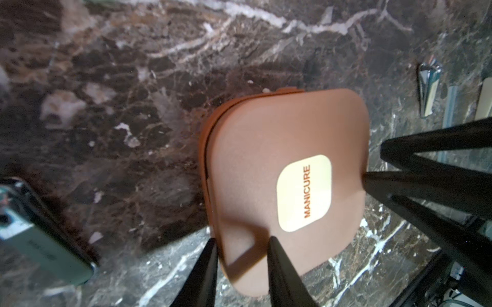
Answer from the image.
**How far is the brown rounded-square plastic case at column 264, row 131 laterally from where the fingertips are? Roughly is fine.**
1 centimetre to the right.

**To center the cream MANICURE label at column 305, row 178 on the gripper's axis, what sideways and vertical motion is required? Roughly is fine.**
It's 4 centimetres to the right and 3 centimetres up in the gripper's frame.

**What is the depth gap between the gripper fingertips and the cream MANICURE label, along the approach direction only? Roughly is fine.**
2 centimetres.

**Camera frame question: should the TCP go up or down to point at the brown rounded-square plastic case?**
Up.

